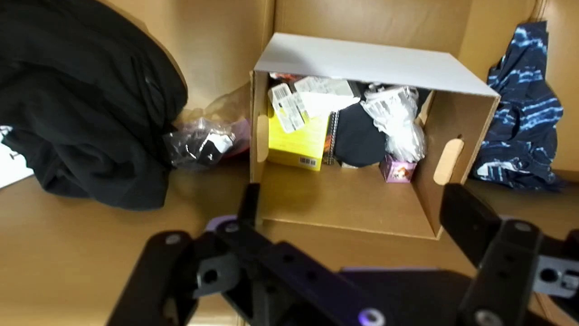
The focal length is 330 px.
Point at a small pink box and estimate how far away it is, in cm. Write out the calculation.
Pixel: (399, 172)
Edges: (379, 166), (412, 176)
Size in pixels = √((412 - 379)² + (176 - 166)²) = 34 px
True size ≈ 8.5 cm
Distance = focal length · true size / size in pixels = 330 · 8.5 / 34 = 82.5 cm
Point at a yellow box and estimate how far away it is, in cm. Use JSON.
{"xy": [297, 140], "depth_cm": 79.2}
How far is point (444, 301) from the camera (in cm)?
8.5
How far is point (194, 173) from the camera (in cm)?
82.9
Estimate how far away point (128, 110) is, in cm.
65.3
